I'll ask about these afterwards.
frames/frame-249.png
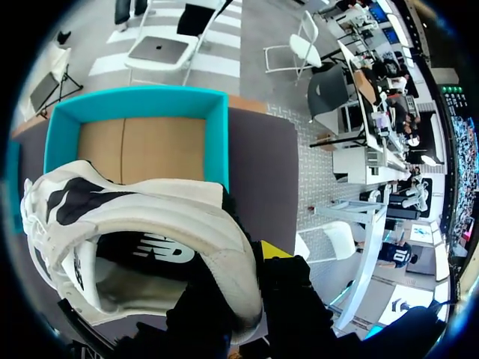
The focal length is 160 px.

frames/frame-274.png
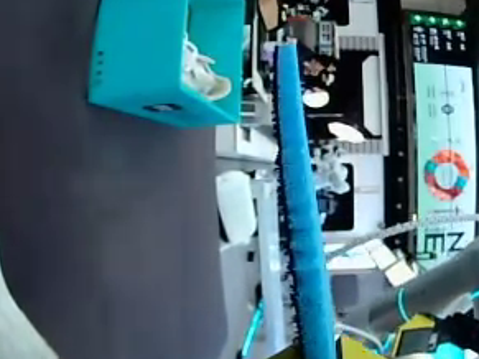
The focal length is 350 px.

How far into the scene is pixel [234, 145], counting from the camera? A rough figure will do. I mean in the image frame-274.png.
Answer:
2656 mm
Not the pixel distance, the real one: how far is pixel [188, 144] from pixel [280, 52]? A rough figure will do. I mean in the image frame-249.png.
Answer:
2038 mm
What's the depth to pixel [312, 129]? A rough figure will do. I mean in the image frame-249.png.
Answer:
1718 mm
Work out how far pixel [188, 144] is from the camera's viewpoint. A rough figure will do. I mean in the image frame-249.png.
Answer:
346 mm
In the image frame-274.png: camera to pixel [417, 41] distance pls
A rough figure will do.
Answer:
6004 mm
